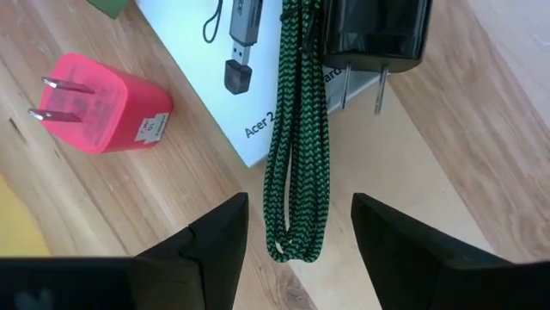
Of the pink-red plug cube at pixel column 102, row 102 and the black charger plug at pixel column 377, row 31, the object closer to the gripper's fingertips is the black charger plug.
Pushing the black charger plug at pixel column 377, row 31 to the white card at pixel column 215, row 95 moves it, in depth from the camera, farther
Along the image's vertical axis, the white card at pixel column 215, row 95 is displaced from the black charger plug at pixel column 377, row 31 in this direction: down.
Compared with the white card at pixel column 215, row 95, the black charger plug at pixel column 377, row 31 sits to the right in the photo.
